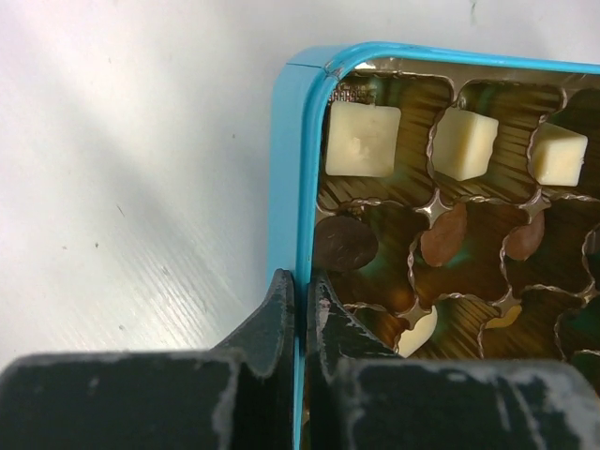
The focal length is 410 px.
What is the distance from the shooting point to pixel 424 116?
0.507ft

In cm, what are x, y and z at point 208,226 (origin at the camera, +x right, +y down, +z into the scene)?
(-5.6, 0.1, 24.9)

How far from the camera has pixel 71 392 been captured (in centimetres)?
3.2

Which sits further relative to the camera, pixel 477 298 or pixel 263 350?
pixel 477 298

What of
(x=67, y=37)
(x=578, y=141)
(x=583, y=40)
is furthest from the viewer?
(x=583, y=40)

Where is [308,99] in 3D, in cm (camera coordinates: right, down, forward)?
(0.2, -3.4, 11.0)

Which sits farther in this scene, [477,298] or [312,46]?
[312,46]

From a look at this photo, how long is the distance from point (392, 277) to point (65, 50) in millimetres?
220

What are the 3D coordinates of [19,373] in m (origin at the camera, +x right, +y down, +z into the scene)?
(-0.023, 0.012, 0.034)

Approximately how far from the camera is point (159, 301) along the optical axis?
24.8 centimetres

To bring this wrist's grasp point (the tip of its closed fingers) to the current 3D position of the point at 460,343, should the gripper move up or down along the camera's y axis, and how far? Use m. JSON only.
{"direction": "down", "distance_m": 0.042}

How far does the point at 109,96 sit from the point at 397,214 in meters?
0.180

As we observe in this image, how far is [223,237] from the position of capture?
250 mm

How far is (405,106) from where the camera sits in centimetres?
15.5

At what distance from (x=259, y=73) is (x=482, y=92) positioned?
5.33 inches

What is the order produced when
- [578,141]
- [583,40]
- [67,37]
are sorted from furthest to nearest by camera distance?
[583,40], [67,37], [578,141]

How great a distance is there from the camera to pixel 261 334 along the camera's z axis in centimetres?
8.7

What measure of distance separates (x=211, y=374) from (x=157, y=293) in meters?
0.231

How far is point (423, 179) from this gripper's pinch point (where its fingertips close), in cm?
6.3

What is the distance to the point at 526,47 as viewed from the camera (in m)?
0.268

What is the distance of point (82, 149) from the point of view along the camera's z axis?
0.236 metres

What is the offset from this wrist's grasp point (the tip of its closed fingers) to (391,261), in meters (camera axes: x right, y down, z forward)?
(0.039, -0.003, 0.030)

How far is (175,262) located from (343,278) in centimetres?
11.5

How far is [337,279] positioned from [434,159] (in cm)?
6.6

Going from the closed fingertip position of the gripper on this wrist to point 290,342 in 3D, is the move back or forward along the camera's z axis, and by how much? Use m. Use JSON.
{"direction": "back", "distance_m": 0.064}

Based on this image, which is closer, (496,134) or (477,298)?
(496,134)

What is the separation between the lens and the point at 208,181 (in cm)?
24.7
